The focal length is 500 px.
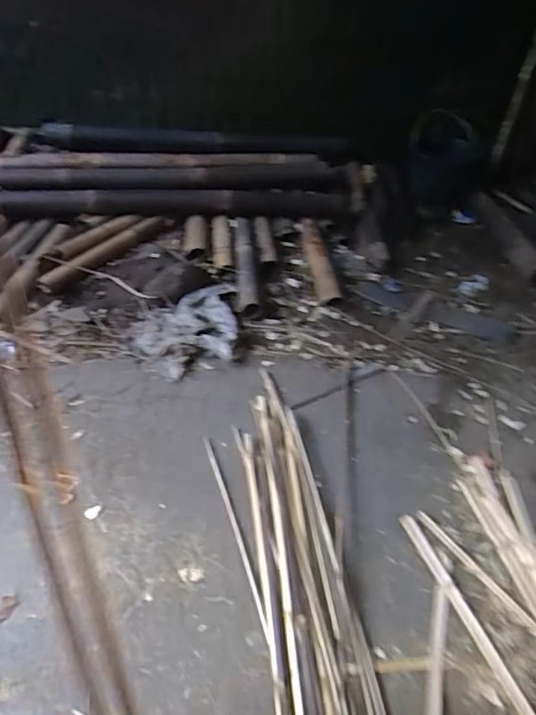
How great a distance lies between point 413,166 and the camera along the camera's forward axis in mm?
1934

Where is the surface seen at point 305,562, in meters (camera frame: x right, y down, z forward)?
(0.076, 0.417, 1.033)

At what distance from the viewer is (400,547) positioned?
108.0 cm

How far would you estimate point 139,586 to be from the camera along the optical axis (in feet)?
3.353

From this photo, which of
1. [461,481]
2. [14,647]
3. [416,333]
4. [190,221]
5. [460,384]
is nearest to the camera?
[14,647]

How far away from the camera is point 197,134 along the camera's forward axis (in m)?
1.966

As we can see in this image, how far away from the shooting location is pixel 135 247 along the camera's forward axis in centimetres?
171.6

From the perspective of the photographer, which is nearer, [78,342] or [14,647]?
[14,647]

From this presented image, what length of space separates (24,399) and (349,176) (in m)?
1.419

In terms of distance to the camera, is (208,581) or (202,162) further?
(202,162)

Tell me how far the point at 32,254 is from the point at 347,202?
3.627 feet

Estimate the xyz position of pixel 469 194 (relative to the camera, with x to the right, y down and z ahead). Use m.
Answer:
(0.773, -0.627, 1.915)

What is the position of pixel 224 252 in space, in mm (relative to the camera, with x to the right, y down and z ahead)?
(-143, -349, 1675)

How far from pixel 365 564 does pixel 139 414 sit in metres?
0.654

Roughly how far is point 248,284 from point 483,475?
85.1cm

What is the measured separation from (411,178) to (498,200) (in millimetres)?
341

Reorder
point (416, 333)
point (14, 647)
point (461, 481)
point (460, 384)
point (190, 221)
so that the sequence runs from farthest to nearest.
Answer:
point (190, 221) → point (416, 333) → point (460, 384) → point (461, 481) → point (14, 647)

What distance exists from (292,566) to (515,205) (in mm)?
1561

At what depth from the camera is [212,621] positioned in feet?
3.239

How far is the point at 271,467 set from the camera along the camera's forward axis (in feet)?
3.829

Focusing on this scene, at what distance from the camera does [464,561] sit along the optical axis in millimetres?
1048

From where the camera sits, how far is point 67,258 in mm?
1667
